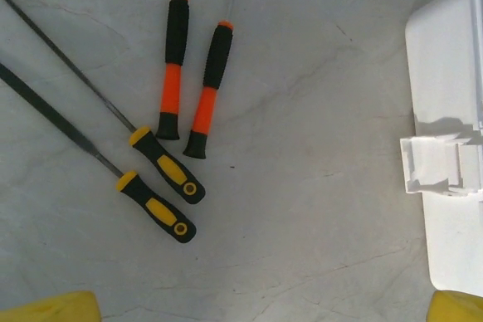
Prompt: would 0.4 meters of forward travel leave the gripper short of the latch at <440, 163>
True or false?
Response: False.

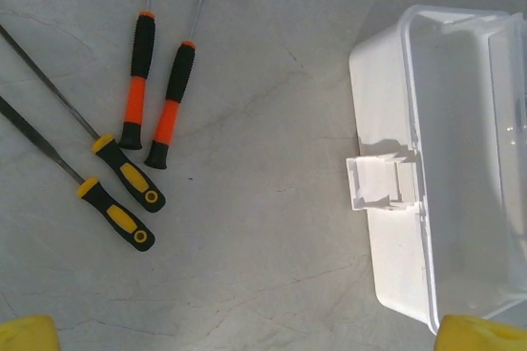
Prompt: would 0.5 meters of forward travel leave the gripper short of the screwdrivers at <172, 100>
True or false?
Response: False.

